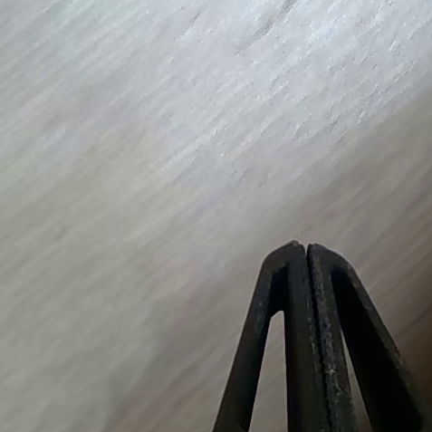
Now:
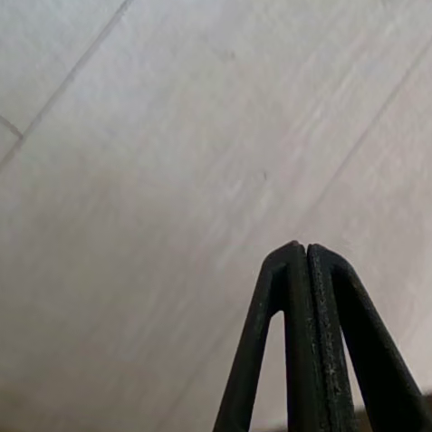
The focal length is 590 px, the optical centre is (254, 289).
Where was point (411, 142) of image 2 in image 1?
out of view
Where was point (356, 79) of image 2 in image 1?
out of view
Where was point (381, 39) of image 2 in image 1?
out of view
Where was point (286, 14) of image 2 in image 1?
out of view
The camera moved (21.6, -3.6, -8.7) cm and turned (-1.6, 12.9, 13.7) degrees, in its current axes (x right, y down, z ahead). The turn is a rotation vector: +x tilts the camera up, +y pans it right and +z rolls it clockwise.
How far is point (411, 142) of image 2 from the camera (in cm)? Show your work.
Same point in image 1: out of view, so can't triangulate
Depth ≈ 51.2 cm
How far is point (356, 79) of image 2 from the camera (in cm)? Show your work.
Same point in image 1: out of view, so can't triangulate
Depth ≈ 45.8 cm
